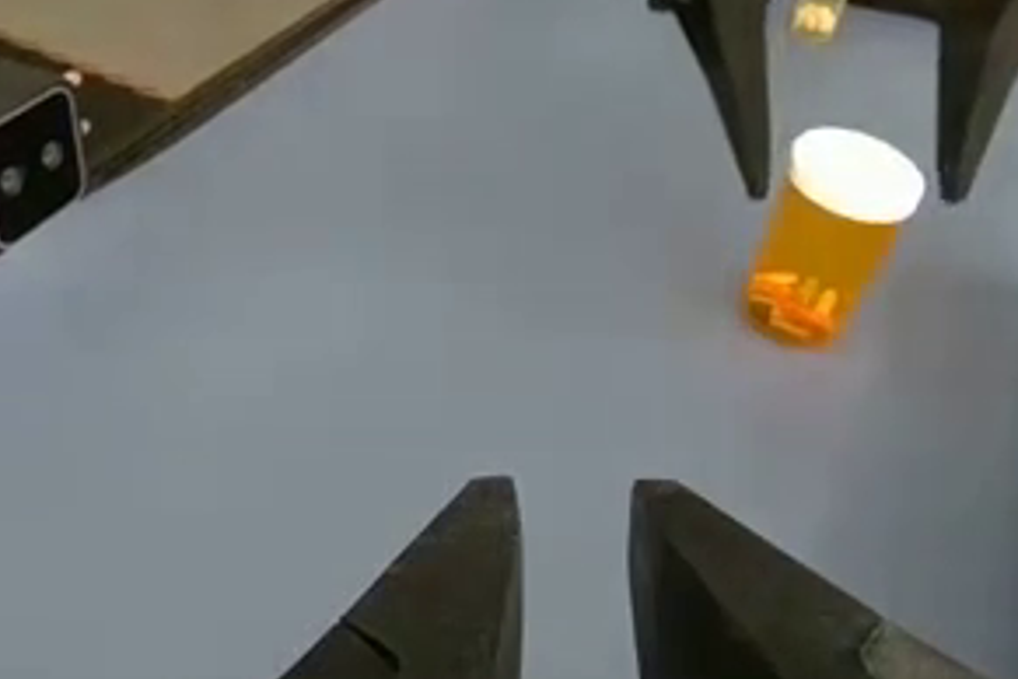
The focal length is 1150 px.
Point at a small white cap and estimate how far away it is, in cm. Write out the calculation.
Pixel: (858, 176)
Opposite edges: (792, 155), (922, 198)
Size in the image = sqrt((922 - 792)^2 + (198 - 155)^2) = 137 px
Actual size ≈ 4.4 cm
Distance = focal length * actual size / size in the image = 1150 * 4.4 / 137 = 36.9 cm
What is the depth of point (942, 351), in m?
0.431
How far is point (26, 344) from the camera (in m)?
0.360
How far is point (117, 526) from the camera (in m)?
0.319
